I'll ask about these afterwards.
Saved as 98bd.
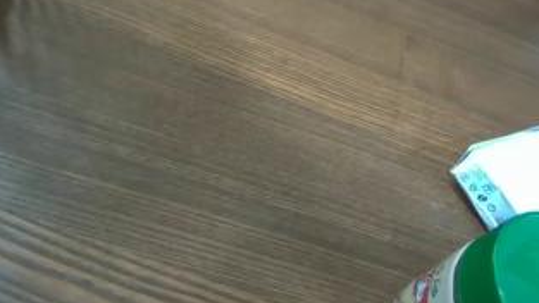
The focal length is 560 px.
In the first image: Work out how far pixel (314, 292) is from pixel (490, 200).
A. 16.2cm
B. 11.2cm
B
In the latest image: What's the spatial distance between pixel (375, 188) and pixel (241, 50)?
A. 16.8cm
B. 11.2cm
B
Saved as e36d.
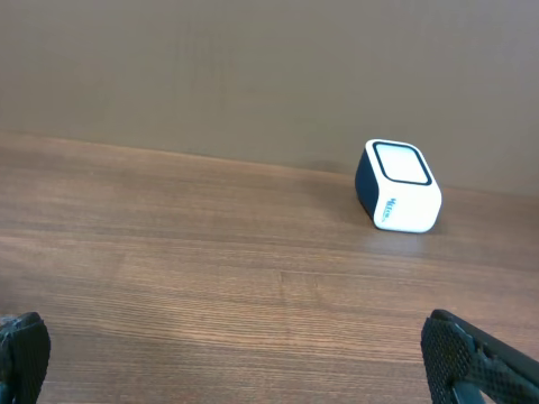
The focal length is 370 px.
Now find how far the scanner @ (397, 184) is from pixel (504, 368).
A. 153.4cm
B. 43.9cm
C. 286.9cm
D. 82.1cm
B
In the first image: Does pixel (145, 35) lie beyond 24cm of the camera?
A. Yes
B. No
A
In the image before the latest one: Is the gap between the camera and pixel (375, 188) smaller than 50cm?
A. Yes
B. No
A
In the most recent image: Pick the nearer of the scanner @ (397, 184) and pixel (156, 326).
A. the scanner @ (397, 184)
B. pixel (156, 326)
B
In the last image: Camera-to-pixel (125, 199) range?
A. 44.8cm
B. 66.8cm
A
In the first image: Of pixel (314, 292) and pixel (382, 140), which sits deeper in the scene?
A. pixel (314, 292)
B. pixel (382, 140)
B
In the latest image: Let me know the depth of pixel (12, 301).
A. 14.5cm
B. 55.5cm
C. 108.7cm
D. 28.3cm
D
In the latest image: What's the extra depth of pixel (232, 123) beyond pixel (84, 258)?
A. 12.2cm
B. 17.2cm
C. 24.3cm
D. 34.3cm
C
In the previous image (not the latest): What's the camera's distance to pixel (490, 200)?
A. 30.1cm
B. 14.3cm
A
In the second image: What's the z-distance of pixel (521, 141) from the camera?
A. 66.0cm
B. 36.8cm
A
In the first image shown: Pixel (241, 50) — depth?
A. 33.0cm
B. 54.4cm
A
